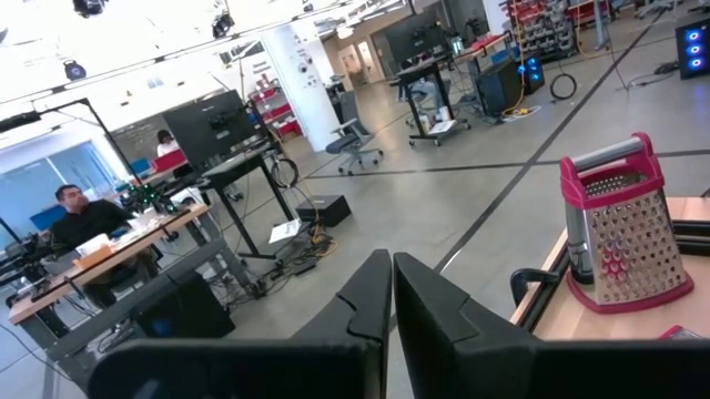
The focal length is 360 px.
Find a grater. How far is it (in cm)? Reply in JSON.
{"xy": [627, 277], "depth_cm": 51.8}
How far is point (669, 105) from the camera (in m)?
2.90
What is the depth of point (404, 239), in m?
2.75
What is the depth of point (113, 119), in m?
4.54
